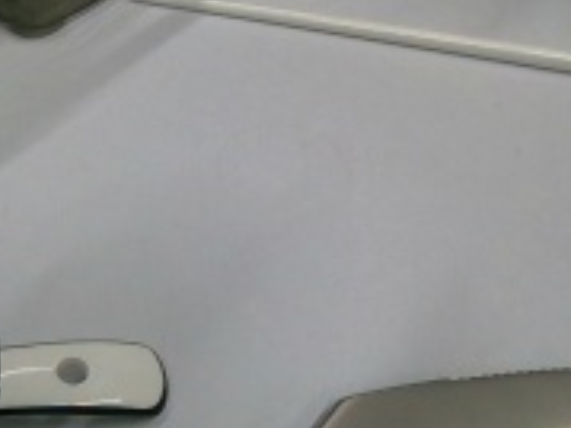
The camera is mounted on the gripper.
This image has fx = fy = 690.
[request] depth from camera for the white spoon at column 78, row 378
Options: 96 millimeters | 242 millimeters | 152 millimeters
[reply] 152 millimeters
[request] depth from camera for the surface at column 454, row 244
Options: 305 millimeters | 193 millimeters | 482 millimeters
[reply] 193 millimeters
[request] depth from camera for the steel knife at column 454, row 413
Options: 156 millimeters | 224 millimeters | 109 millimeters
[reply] 156 millimeters
